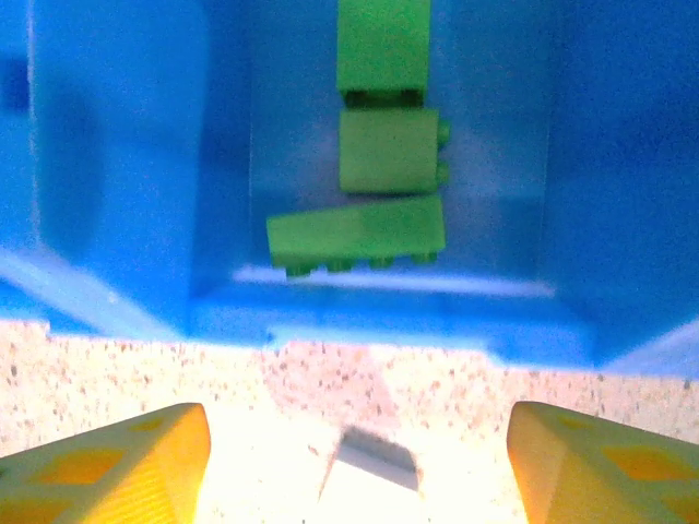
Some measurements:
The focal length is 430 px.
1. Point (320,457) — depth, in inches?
7.9 inches
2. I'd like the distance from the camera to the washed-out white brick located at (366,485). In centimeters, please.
18.3 centimeters
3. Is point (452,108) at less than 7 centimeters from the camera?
no
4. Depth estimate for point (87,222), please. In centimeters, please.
9.4 centimeters
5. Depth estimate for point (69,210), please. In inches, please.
3.5 inches
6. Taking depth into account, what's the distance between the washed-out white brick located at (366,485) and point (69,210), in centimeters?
15.6 centimeters
